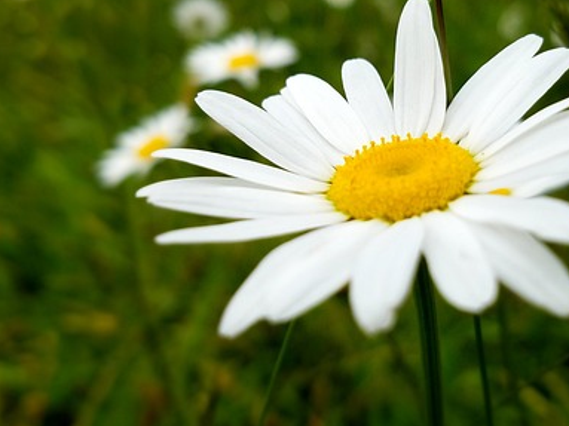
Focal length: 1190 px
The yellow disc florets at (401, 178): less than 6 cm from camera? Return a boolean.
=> false
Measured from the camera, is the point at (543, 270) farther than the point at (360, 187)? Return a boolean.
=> false
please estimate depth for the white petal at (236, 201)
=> roughly 11.5 cm
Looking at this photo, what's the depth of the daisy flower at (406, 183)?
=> roughly 11.6 cm
